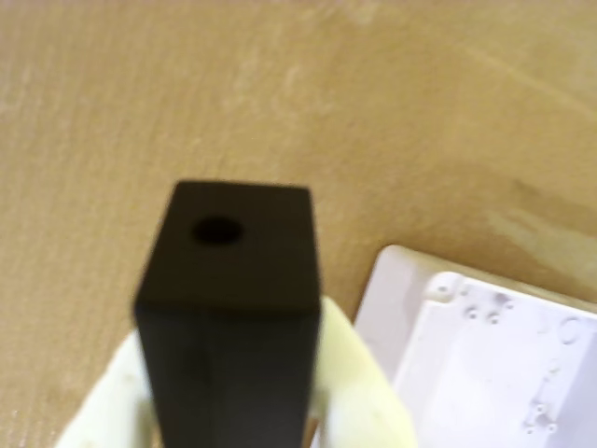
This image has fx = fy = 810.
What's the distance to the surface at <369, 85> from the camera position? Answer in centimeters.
25.8 cm.

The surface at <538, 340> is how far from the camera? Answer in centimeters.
31.0 cm.

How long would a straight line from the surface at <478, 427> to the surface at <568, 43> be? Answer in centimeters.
15.0 cm.

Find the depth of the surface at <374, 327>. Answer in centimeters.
26.8 cm.

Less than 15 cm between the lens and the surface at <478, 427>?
No.

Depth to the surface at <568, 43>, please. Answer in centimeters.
27.9 cm.

